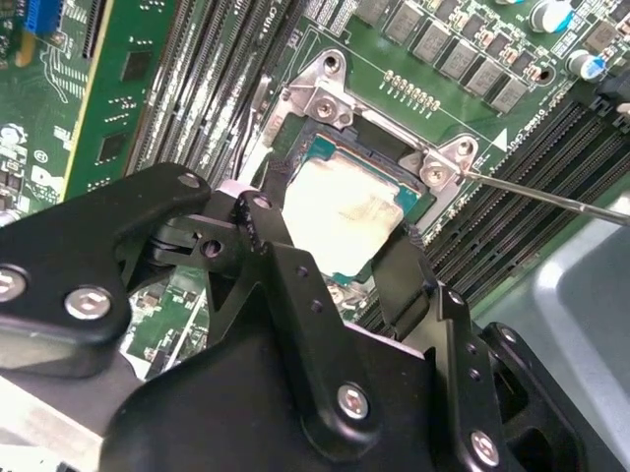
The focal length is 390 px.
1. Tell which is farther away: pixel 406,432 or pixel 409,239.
Pixel 409,239
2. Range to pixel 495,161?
14.3 cm
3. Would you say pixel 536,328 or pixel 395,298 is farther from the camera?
Pixel 536,328
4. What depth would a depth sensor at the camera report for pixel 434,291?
11.9 cm
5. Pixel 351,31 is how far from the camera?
12.2 cm
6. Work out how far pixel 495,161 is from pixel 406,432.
10.9 cm
